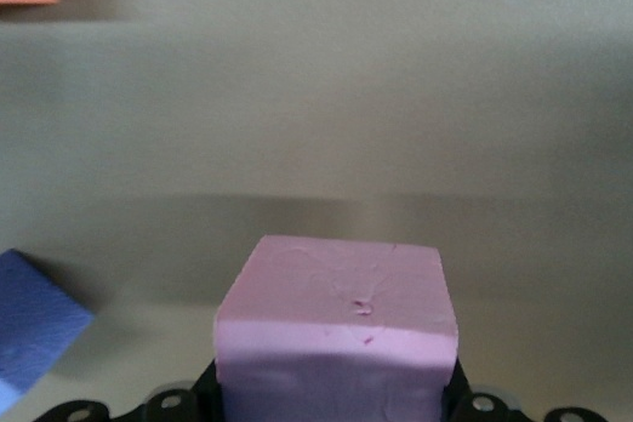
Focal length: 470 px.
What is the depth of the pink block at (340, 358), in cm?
12.4
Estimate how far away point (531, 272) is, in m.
0.27
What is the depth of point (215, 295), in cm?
26.8
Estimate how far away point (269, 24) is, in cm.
21.5
